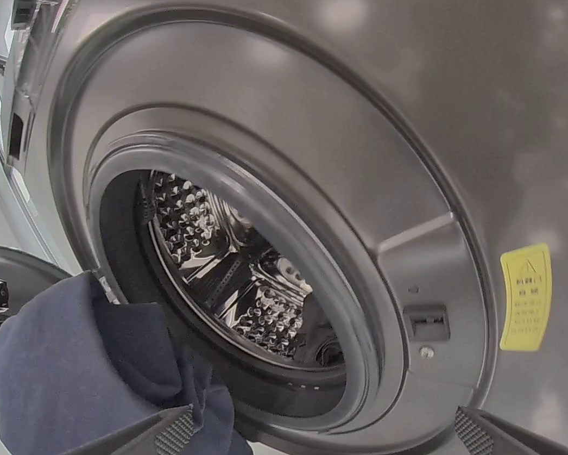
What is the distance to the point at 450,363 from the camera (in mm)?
125

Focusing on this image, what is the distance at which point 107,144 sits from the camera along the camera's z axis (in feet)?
0.660

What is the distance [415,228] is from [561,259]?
2.37 inches

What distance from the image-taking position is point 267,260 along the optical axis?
593mm

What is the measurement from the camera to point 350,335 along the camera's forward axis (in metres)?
0.151

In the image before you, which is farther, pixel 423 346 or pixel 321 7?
pixel 423 346

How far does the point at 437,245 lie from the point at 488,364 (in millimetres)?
73

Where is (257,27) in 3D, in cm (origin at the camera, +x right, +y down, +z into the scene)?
(-1.2, -8.1, 10.4)

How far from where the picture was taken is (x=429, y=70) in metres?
0.080

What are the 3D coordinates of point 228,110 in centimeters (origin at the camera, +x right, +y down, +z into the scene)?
(-2.8, -5.7, 13.5)

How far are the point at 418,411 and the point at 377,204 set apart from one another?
0.152 m

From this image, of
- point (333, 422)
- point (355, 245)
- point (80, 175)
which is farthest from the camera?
point (80, 175)

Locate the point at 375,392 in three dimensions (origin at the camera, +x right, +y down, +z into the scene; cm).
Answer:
(6.2, 11.3, 16.6)

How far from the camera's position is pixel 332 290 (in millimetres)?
144

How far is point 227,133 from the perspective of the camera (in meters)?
0.142

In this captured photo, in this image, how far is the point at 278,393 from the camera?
1.030 ft

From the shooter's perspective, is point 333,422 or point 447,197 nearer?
point 447,197

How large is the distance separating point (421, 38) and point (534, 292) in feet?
0.341

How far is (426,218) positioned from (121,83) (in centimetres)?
19.3

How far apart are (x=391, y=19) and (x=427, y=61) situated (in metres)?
0.018

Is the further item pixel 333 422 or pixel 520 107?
pixel 333 422

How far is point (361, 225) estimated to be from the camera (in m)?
0.125

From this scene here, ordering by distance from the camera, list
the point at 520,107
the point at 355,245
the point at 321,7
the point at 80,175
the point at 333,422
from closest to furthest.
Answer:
the point at 520,107 < the point at 321,7 < the point at 355,245 < the point at 333,422 < the point at 80,175
